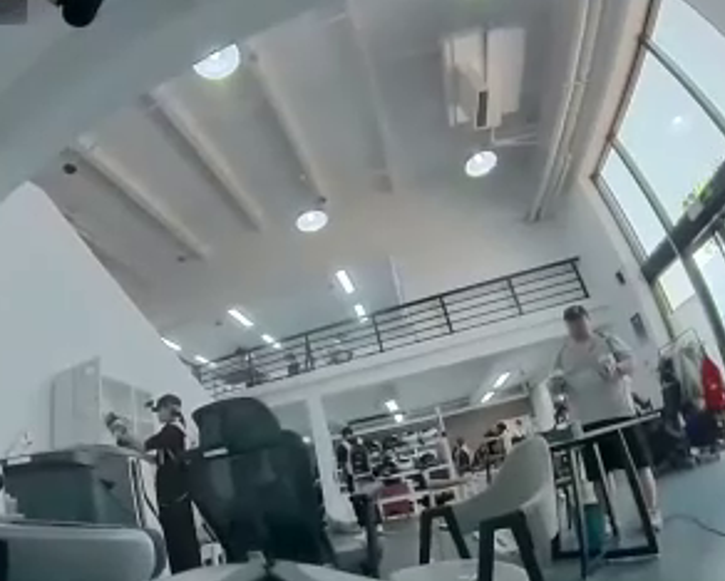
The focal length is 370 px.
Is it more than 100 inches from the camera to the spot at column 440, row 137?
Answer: Yep.
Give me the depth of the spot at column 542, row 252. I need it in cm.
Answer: 675.8 centimeters.
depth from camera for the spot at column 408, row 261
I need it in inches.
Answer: 271.5 inches.
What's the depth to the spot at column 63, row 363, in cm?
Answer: 231.0 centimeters.
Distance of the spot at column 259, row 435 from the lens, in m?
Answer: 0.996 meters.
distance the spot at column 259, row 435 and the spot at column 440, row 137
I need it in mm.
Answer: 6041 millimeters.
